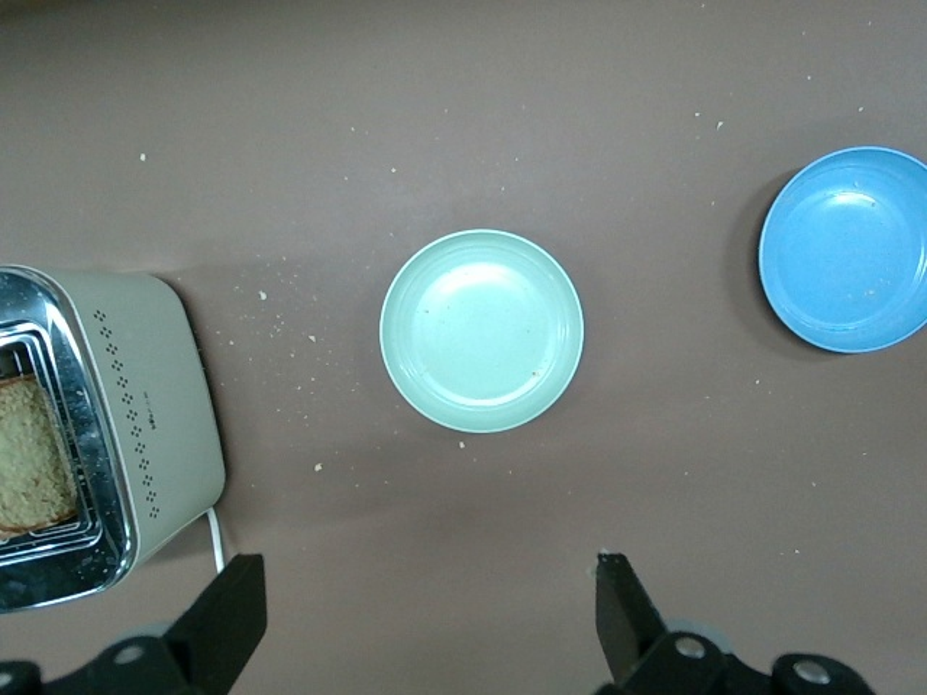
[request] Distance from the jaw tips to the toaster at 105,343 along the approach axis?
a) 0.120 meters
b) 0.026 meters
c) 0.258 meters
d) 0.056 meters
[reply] c) 0.258 meters
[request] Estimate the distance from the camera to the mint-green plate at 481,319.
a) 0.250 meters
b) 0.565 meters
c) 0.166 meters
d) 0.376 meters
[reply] b) 0.565 meters
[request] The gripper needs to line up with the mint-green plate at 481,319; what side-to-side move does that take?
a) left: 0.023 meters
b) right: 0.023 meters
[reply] b) right: 0.023 meters
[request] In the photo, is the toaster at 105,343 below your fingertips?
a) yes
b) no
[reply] b) no
